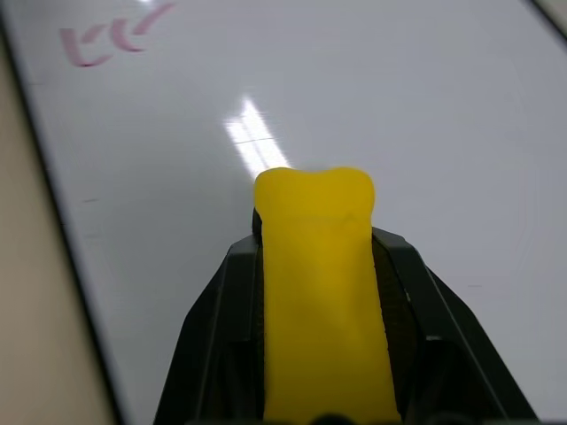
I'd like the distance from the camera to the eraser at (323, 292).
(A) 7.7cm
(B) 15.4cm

A

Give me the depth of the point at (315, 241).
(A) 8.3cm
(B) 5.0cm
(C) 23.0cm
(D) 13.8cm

A

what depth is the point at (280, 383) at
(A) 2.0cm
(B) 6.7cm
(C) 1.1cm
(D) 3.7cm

B

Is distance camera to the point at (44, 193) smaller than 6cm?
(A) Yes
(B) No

B

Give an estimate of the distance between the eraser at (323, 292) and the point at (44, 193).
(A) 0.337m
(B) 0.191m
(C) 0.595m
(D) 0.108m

D

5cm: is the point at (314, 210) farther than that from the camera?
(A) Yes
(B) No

A

